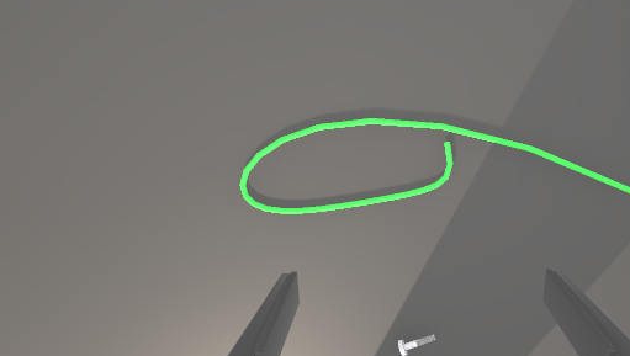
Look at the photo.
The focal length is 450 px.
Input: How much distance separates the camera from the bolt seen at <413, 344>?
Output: 26.7 centimetres.
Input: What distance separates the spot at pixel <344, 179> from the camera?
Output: 25.6 centimetres.
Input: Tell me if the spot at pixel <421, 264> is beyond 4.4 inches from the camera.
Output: Yes.
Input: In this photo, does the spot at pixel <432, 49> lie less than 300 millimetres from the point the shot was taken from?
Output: Yes.
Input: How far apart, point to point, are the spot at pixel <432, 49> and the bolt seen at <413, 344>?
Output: 17.2 centimetres.
